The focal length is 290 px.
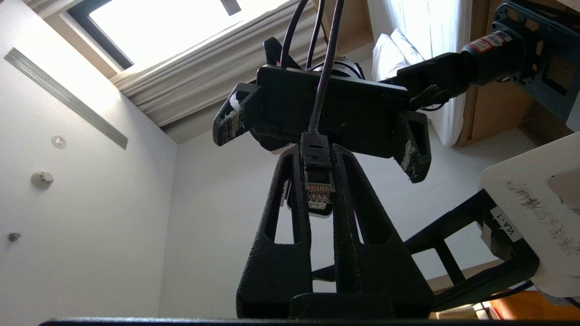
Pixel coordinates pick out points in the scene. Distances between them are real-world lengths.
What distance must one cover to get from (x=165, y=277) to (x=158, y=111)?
2012mm

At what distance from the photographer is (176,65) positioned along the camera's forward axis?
327.5 centimetres

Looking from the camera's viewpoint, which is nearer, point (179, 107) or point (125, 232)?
point (125, 232)

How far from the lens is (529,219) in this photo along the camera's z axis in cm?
32.5

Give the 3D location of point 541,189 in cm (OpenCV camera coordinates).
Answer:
(29.2, 3.2, 33.8)

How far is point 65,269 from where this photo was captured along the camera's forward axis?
6.964 ft

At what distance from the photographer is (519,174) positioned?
0.357 m

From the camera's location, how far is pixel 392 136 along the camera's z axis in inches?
8.64

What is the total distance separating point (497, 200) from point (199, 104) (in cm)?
353.9

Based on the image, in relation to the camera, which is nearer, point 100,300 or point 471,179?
point 471,179

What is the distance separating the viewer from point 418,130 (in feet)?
0.634

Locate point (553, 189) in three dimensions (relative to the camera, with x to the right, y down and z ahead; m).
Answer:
(0.307, 0.032, 0.339)

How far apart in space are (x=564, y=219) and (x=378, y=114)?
26.6 centimetres

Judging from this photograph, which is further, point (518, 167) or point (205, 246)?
point (205, 246)

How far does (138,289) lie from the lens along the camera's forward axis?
2.473 m

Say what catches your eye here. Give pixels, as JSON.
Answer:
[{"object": "plug", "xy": [317, 180]}]

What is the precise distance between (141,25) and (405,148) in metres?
3.375

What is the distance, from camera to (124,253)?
249.8cm
